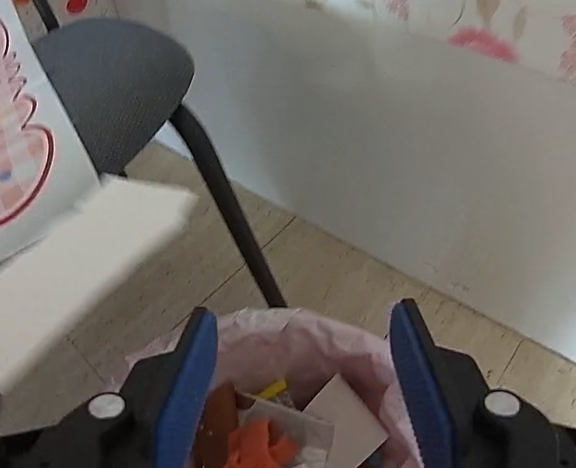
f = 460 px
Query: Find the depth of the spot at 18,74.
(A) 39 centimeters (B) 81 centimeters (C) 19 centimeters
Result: (A)
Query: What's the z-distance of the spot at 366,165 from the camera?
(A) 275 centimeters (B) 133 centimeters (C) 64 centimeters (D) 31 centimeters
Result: (C)
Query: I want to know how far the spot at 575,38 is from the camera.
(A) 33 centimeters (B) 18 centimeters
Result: (A)
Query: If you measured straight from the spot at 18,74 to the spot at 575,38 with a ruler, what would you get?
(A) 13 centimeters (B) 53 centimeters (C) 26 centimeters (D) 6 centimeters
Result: (B)
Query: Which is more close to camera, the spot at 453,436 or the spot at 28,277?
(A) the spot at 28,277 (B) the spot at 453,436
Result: (B)
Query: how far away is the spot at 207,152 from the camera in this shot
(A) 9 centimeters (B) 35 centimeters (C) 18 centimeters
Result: (B)
